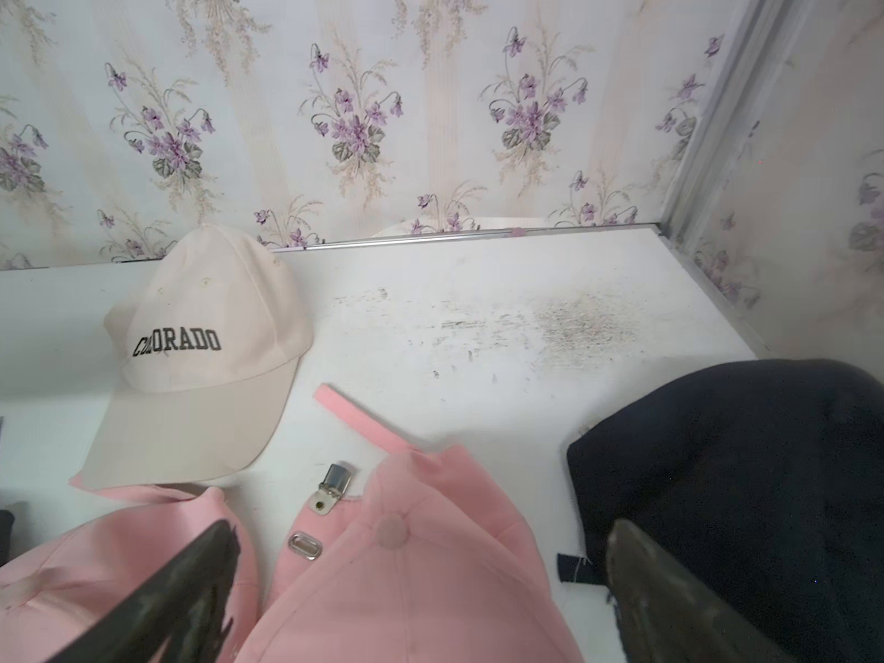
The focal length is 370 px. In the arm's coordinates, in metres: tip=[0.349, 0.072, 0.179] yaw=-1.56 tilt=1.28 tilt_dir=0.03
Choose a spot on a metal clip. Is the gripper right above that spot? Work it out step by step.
Metal clip: at (335, 481)
Going straight down, the gripper lands at: (433, 634)
Gap right in the picture ≈ -0.074 m
Gap up in the picture ≈ 0.098 m
Picture right, in the arm's axes = (cos(yaw), sin(yaw)) = (cos(-1.56), sin(-1.56)) = (0.011, -1.000)
Picture up, in the arm's axes = (-sin(yaw), cos(yaw)) = (1.000, 0.011)
Move = gap right × picture right + gap up × picture up = -0.074 × (0.011, -1.000) + 0.098 × (1.000, 0.011) = (0.097, 0.075) m
New position = tip + move = (0.349, 0.072) + (0.097, 0.075) = (0.446, 0.147) m
Distance to move = √(0.097² + 0.075²) = 0.123 m
Lined up (within 0.02 m)? 0.123 ≥ 0.02, so no
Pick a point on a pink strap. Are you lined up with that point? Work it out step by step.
Pink strap: at (357, 421)
Going straight down, the gripper lands at: (433, 634)
Gap right in the picture ≈ -0.062 m
Gap up in the picture ≈ 0.147 m
Picture right, in the arm's axes = (cos(yaw), sin(yaw)) = (cos(-1.56), sin(-1.56)) = (0.011, -1.000)
Picture up, in the arm's axes = (-sin(yaw), cos(yaw)) = (1.000, 0.011)
Move = gap right × picture right + gap up × picture up = -0.062 × (0.011, -1.000) + 0.147 × (1.000, 0.011) = (0.146, 0.064) m
New position = tip + move = (0.349, 0.072) + (0.146, 0.064) = (0.495, 0.136) m
Distance to move = √(0.146² + 0.064²) = 0.159 m
Lined up (within 0.02 m)? 0.159 ≥ 0.02, so no
